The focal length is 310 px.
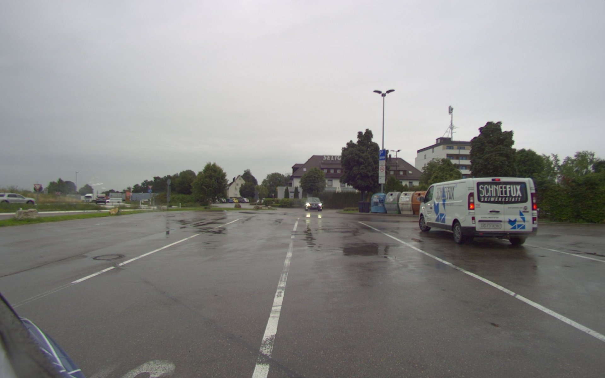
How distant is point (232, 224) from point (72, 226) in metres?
7.00

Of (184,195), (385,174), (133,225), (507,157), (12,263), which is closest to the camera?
(12,263)

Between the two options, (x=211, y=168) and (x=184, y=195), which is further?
(x=184, y=195)

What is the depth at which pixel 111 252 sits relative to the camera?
8117mm

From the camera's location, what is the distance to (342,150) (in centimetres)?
3096

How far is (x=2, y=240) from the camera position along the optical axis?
952 centimetres

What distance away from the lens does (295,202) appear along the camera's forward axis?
199ft

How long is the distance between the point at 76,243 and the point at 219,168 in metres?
30.3

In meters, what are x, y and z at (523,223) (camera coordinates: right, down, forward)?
(5.92, 0.92, 8.25)

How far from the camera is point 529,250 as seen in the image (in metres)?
8.17

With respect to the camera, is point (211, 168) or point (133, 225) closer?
point (133, 225)

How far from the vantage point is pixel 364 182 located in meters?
28.9

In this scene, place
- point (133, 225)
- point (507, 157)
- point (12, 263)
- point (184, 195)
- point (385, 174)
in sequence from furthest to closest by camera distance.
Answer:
1. point (184, 195)
2. point (385, 174)
3. point (507, 157)
4. point (133, 225)
5. point (12, 263)

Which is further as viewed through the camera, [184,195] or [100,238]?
[184,195]

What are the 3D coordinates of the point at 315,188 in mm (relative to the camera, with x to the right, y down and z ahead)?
(3354, 99, 58395)

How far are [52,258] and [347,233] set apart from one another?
8900 millimetres

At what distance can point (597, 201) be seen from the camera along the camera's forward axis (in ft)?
55.5

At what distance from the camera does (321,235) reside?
11.6 metres

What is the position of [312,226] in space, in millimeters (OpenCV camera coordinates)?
(695, 1788, 14811)

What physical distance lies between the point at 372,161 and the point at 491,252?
67.2ft

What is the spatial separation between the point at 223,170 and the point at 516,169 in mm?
28997

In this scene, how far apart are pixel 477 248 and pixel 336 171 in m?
68.4

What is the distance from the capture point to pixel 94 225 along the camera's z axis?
14.4m
